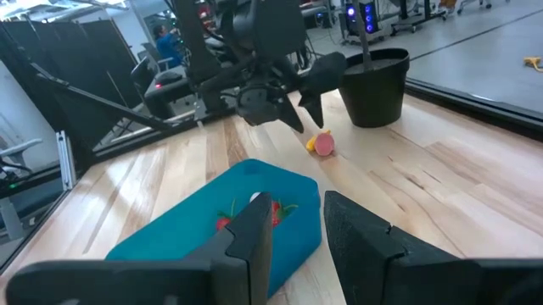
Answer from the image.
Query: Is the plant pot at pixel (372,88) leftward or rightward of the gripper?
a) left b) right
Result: b
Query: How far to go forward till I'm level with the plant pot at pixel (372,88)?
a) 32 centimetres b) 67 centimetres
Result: a
